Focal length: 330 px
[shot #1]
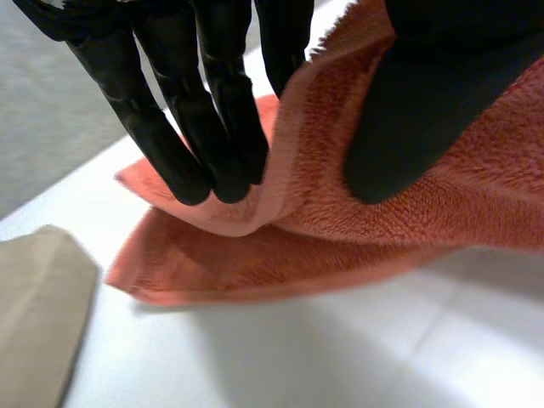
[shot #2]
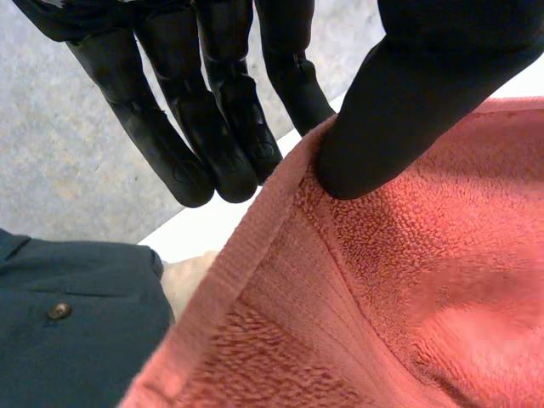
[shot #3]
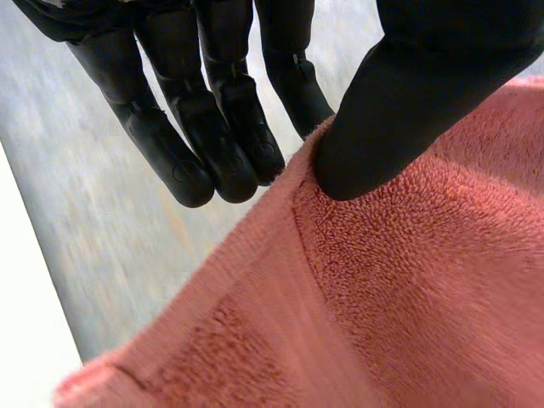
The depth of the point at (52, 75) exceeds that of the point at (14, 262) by 0.100 m.
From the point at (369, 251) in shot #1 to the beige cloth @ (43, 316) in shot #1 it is 0.176 m.
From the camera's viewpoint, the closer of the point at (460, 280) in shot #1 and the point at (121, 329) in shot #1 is the point at (460, 280) in shot #1.
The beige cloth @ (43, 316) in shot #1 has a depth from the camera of 0.180 m.
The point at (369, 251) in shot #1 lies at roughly 0.146 m from the camera.
